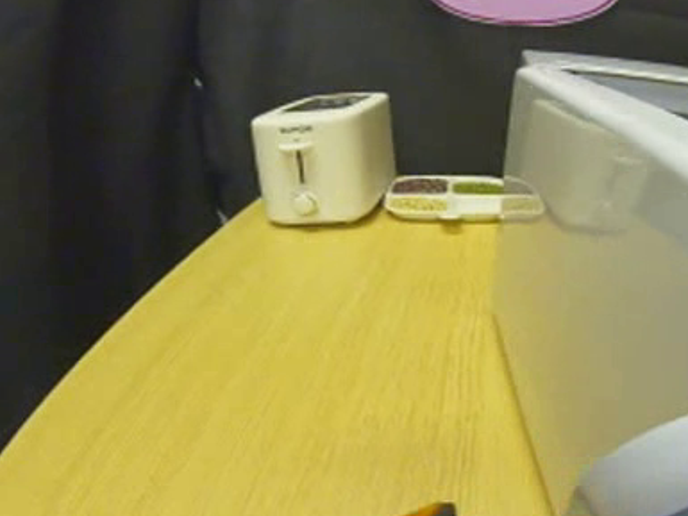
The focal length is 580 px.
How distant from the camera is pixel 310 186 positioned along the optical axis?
632 millimetres

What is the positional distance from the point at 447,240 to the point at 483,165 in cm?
27.5

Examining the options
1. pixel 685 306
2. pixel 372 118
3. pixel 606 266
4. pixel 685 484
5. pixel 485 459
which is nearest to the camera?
pixel 685 484

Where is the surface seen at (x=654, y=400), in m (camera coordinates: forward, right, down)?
(0.142, 0.088, 0.047)

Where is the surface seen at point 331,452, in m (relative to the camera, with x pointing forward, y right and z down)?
(0.312, -0.012, 0.125)

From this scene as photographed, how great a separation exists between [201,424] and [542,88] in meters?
0.303

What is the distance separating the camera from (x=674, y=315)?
0.133 metres

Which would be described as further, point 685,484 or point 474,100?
point 474,100

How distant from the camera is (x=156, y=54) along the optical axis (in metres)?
0.754

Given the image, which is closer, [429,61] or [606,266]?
[606,266]

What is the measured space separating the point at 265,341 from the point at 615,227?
0.307 m

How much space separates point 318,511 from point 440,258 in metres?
0.322

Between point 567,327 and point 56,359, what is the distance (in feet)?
2.518

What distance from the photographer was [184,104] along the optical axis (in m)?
0.832

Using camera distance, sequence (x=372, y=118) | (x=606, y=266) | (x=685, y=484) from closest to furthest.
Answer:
(x=685, y=484), (x=606, y=266), (x=372, y=118)

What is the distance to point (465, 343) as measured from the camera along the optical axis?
15.62 inches

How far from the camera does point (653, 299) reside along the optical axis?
0.481ft

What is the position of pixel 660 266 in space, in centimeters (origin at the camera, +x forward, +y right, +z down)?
(14.3, 8.8, 0.2)

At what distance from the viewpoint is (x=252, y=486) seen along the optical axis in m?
0.294

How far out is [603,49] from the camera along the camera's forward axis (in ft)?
2.141

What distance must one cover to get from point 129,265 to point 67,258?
118mm

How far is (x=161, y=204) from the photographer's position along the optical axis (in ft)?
2.840

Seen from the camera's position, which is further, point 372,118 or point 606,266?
point 372,118
